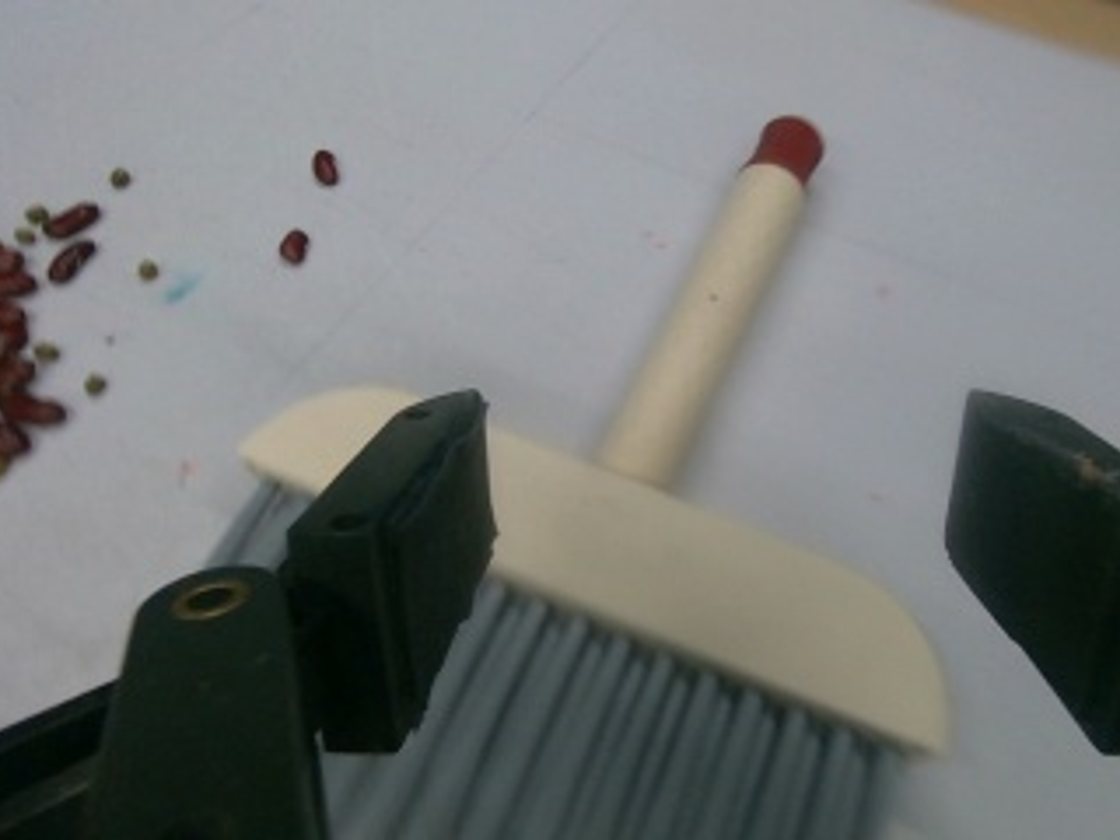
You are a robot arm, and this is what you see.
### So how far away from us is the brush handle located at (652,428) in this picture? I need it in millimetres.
It's 202 mm away.

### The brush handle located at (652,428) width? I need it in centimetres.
Somewhere near 2.2 cm.

